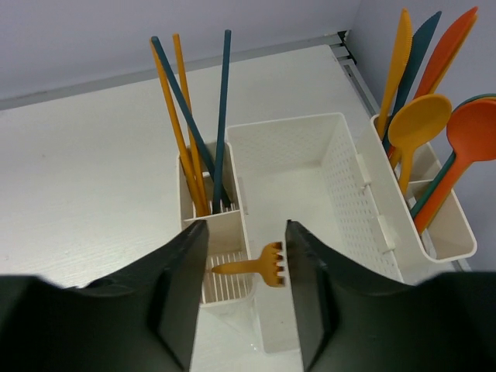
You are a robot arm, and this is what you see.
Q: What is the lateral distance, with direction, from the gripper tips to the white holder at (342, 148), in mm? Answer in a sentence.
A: The sideways correction needed to align the end effector with the white holder at (342, 148) is 98 mm right.
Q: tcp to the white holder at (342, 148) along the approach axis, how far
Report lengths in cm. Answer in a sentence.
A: The fingertips would draw even with the white holder at (342, 148) after a forward move of 15.1 cm.
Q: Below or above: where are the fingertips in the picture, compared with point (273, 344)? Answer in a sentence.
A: In the picture, the fingertips are above point (273, 344).
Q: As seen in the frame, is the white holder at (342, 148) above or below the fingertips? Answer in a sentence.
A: The white holder at (342, 148) appears above the fingertips in the frame.
